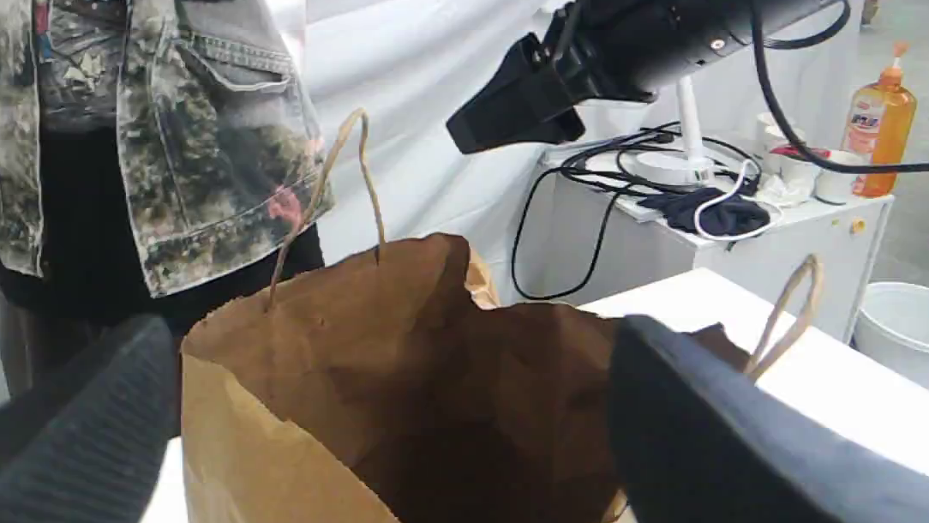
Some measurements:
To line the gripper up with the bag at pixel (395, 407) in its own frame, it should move 7 mm to the right and 200 mm down.
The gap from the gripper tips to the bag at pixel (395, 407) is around 332 mm.
